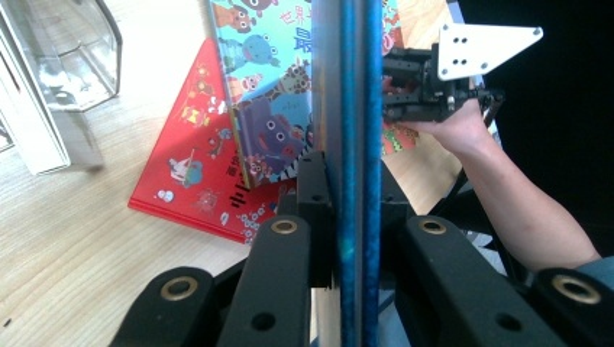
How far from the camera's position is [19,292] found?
0.242 m

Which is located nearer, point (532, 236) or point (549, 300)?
point (549, 300)

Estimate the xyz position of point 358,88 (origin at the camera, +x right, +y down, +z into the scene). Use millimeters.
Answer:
(11, -19, 69)

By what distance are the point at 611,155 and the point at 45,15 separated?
2.492 ft

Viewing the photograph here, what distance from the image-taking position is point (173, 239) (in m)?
0.298

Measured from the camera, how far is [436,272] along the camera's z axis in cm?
6.1

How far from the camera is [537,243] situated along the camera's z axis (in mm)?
414

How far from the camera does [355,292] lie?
2.97 inches

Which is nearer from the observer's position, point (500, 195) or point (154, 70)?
point (154, 70)

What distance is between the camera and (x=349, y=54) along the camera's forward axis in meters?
0.068

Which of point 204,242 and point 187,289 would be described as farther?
point 204,242

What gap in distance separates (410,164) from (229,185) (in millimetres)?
275

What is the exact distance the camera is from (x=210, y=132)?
0.304 meters

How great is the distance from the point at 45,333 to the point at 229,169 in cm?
19.7

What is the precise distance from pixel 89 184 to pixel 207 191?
97 mm

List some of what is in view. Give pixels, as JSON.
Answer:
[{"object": "clear plastic holder", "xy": [65, 49]}]

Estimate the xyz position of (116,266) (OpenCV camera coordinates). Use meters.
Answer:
(-0.167, 0.082, 0.274)

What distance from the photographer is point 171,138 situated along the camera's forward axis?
286 mm
